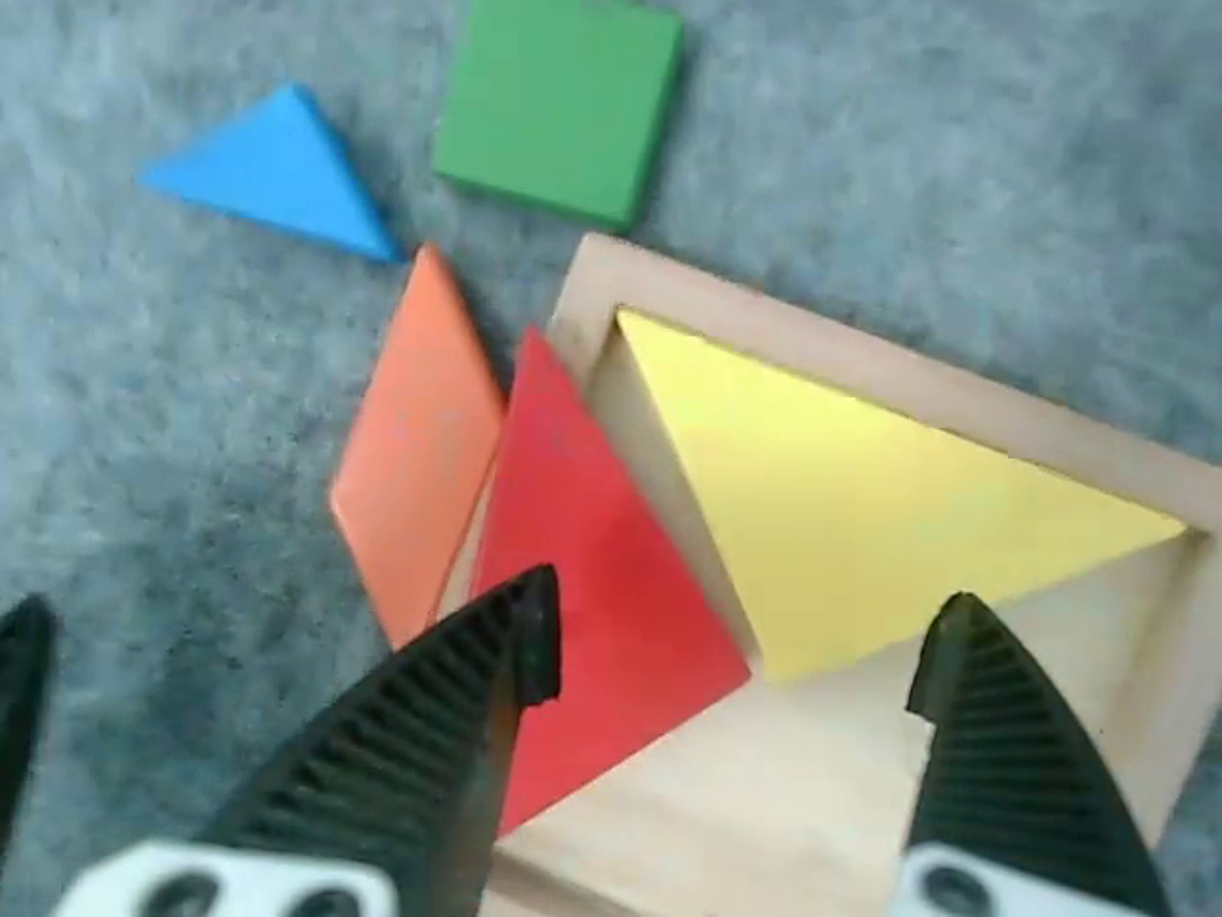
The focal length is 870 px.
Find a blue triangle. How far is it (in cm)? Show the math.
Position in the image: (277, 170)
Opposite edges: (269, 225), (310, 93)
Size in pixels = √((310 - 269)² + (225 - 93)²) = 138 px
Physical size ≈ 2.4 cm
Depth = focal length × physical size / size in pixels = 870 × 2.4 / 138 = 15.1 cm
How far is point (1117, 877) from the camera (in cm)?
7.4
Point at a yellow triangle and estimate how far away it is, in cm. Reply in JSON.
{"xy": [841, 526], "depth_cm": 14.6}
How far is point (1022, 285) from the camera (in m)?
0.149
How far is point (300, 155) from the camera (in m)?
0.152
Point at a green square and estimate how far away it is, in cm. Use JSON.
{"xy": [558, 106], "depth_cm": 14.8}
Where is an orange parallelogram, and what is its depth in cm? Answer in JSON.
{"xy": [422, 449], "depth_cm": 15.3}
